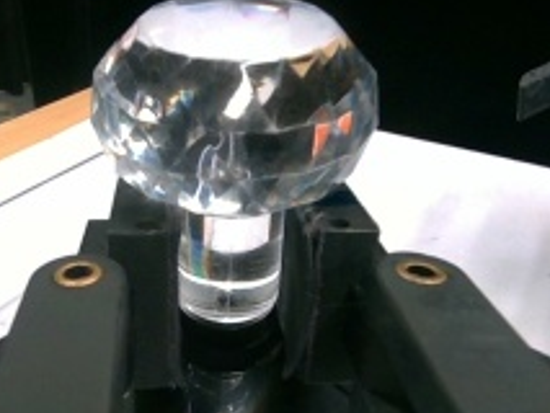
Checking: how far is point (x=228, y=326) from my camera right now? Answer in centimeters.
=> 10.0 centimeters
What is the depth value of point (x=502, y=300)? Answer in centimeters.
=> 36.4 centimeters
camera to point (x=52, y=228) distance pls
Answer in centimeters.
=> 37.1 centimeters
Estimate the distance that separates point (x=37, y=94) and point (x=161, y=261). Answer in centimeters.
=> 151.3 centimeters
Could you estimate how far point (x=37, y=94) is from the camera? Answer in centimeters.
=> 142.8 centimeters
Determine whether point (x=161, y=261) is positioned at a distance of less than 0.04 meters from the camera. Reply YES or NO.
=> NO
